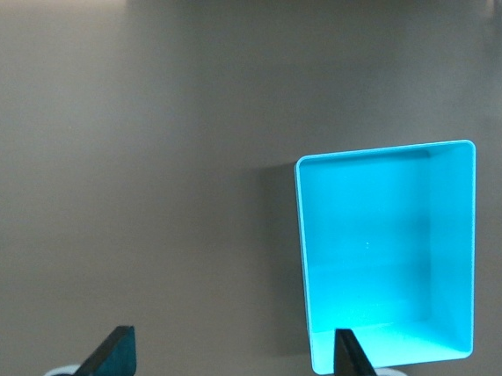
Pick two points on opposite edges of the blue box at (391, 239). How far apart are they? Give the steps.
Real size: about 31.9 cm
Endpoints: (383, 148), (402, 365)
Size in the image = sqrt((402 - 383)^2 + (365 - 148)^2) = 218 px
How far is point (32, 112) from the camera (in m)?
0.506
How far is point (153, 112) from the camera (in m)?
0.511
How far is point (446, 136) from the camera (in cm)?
52.7
